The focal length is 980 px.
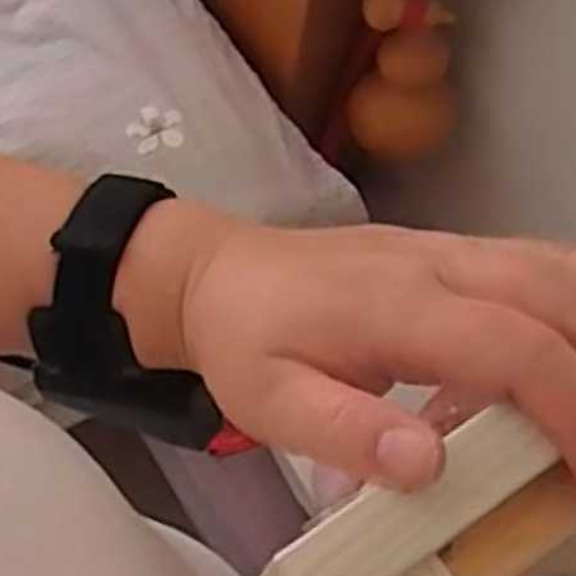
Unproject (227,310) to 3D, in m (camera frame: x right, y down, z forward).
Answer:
(-0.018, 0.006, 0.286)

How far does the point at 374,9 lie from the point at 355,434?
23.82 inches

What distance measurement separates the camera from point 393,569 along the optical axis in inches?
9.27

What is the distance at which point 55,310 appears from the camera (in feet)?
1.02

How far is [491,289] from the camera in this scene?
257 millimetres

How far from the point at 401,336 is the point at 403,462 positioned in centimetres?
3.6

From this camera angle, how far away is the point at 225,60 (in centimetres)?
84.8

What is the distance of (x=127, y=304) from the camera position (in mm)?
307

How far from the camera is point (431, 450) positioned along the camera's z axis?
0.773 feet

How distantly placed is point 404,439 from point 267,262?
0.08 metres

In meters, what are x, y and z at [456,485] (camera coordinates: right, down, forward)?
(0.039, 0.046, 0.242)

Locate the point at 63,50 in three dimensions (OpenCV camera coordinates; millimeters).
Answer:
(-206, -220, 873)

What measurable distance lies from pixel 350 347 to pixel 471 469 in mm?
43

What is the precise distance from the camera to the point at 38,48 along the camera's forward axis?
887 mm

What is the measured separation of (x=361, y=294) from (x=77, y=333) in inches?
3.91

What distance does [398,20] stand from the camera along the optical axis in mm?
792

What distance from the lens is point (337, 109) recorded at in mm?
931
